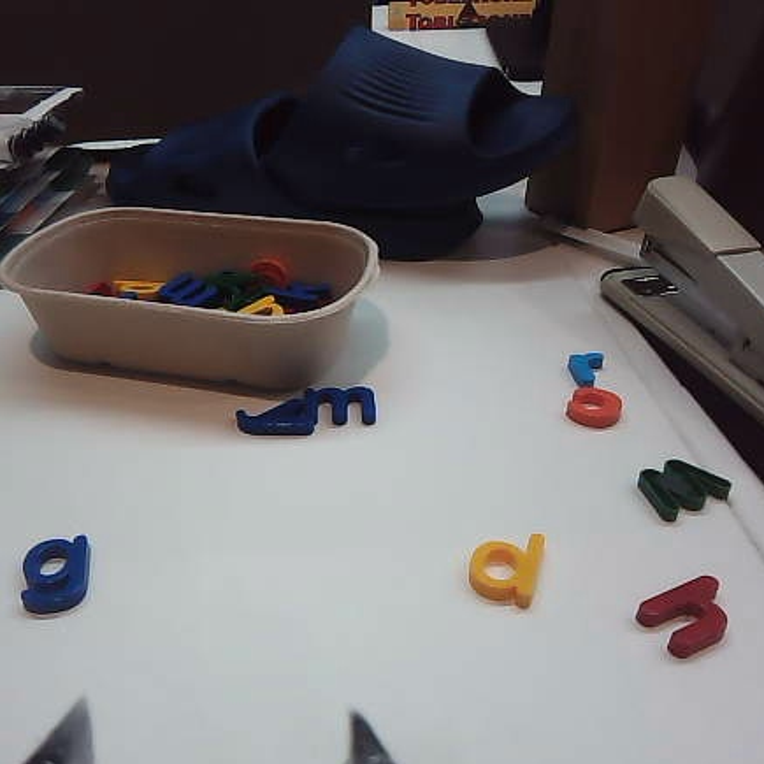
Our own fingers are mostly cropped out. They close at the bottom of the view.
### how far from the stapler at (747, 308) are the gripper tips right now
0.343 m

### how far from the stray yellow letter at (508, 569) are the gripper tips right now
0.209 m

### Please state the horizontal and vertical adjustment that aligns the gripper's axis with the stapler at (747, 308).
0.205 m to the right and 0.061 m down

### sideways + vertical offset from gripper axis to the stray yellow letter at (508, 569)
0.084 m to the right and 0.113 m down

